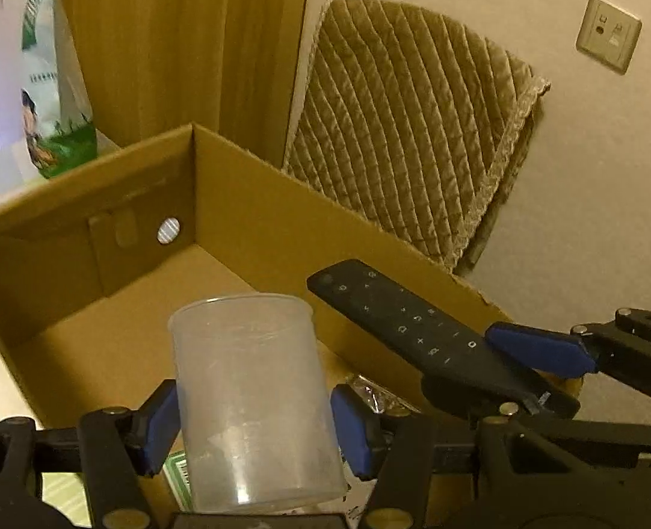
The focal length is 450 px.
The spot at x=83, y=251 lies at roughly 0.31 metres from the camera.
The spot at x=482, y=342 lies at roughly 0.20 metres from the camera.
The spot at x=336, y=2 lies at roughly 0.70 metres from the camera.
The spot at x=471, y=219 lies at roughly 0.67 metres from the camera.
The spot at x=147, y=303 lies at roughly 0.36 metres from the camera.
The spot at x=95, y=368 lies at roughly 0.30 metres from the camera.
